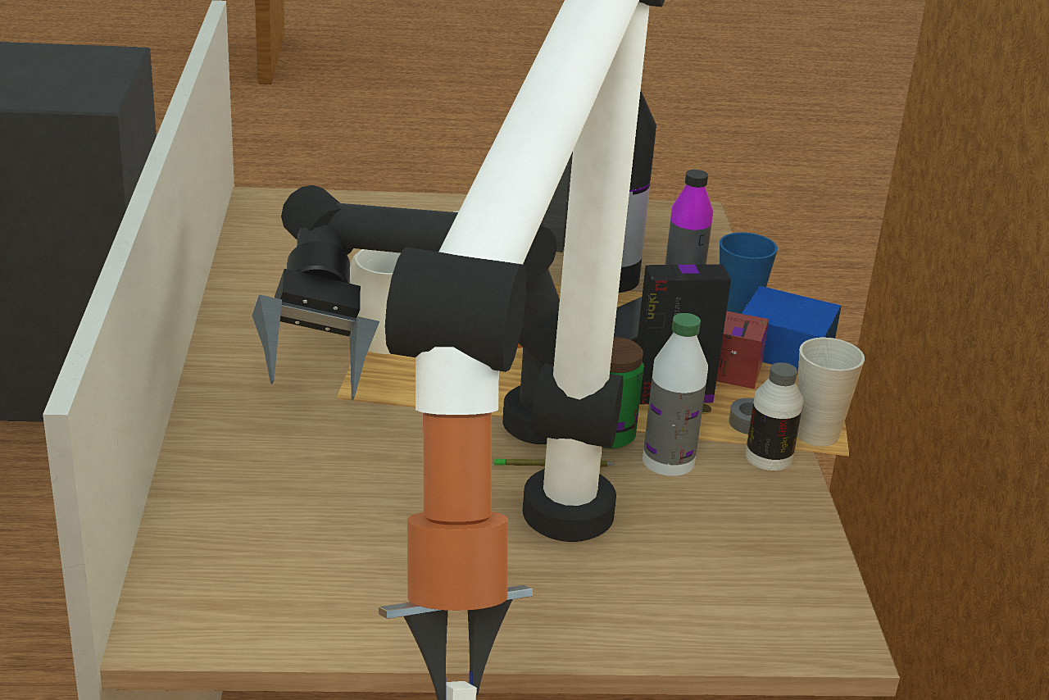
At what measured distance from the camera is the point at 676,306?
177.6 cm

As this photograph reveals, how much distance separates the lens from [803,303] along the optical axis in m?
1.967

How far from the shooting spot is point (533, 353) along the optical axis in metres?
1.698

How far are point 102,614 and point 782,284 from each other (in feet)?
8.048

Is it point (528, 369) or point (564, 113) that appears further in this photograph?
point (528, 369)

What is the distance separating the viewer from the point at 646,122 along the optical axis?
6.480ft

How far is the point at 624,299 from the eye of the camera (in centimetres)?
207.0

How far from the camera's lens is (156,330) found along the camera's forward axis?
1.658 metres

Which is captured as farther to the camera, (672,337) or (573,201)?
(672,337)

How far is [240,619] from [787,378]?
65.3cm

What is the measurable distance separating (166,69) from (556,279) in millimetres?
2818

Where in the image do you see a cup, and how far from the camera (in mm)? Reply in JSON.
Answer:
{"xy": [746, 265], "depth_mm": 1995}

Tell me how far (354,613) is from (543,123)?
22.69 inches

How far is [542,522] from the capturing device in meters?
1.599

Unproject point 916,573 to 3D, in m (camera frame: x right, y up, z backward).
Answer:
(0.572, -0.326, -2.206)

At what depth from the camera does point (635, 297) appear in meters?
2.075

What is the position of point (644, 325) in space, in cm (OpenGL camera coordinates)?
(14.3, 2.9, -179.6)

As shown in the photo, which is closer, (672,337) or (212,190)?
(672,337)
